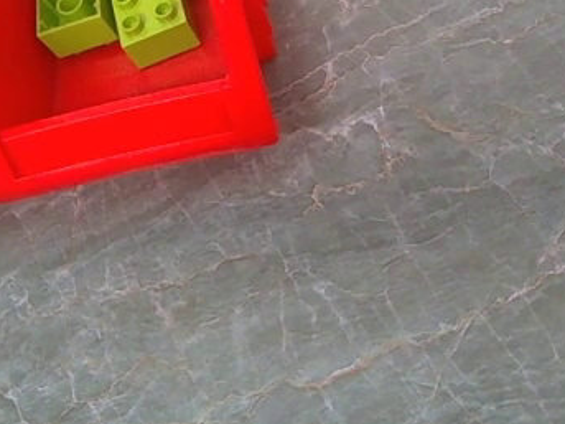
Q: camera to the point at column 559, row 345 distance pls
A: About 8.7 inches
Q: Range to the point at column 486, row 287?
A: About 9.1 inches
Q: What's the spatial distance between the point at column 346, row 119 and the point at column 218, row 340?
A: About 4.0 inches
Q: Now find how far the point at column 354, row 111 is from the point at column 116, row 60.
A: About 4.7 inches
